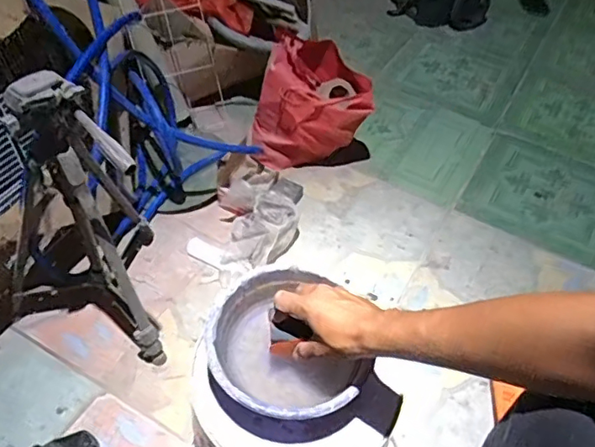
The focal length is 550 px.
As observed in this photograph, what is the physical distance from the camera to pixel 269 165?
1.400m

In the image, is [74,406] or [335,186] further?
[335,186]

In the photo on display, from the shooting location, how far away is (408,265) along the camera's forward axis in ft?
3.987

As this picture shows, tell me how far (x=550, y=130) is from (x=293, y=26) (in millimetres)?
791

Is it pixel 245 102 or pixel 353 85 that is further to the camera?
pixel 245 102

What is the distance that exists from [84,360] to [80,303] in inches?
4.63

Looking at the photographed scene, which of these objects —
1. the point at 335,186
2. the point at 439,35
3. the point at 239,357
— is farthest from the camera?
the point at 439,35

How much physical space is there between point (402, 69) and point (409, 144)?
0.333 meters

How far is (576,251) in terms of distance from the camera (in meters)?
1.273

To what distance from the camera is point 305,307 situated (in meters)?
0.601

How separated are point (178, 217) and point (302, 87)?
417 mm

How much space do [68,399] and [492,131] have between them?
1.263 m

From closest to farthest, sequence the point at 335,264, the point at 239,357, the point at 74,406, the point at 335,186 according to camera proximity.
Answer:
the point at 239,357
the point at 74,406
the point at 335,264
the point at 335,186

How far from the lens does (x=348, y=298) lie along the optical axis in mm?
598

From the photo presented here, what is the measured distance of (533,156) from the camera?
1499mm

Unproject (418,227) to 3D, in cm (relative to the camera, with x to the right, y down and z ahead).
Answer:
(28.8, 0.9, 129.5)

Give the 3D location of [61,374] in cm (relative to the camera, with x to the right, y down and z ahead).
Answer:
(-43.4, 27.8, 100.5)

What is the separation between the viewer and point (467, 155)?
1486 millimetres

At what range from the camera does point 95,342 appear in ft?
3.446

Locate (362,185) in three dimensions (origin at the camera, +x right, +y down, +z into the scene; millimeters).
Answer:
(165, -97, 1386)

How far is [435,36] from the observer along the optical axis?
6.197 ft

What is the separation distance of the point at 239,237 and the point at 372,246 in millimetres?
308

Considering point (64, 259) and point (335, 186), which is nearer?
point (64, 259)
